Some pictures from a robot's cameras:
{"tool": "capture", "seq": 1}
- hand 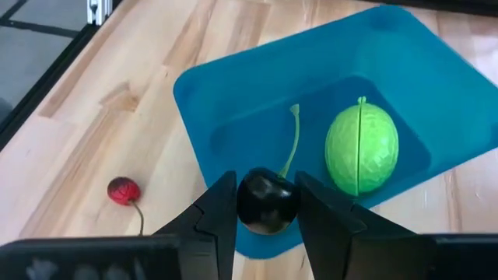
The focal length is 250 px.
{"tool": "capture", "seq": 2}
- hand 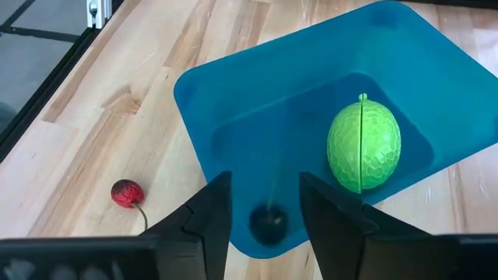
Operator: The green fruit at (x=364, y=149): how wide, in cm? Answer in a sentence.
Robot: I'd put it at 5.7 cm.
